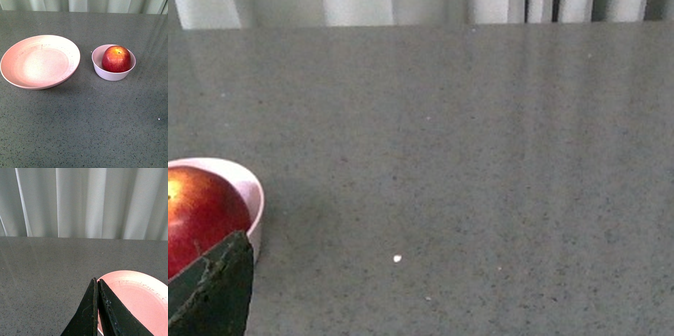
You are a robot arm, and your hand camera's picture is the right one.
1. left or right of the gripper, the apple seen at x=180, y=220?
left
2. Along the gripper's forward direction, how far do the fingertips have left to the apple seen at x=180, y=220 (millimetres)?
187
